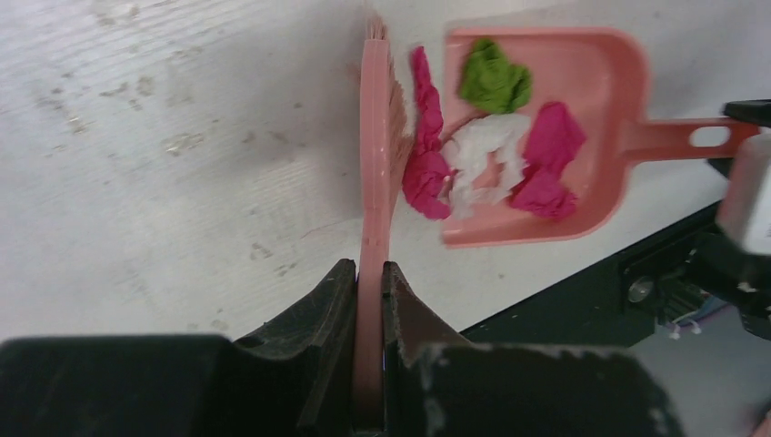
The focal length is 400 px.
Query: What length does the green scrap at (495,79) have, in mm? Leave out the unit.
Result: 51
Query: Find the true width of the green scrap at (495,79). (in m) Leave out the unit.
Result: 0.036
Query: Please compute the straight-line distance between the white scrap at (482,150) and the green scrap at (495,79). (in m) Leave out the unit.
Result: 0.045
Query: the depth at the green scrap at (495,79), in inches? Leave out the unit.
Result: 9.7
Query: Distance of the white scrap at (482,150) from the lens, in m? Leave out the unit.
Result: 0.262
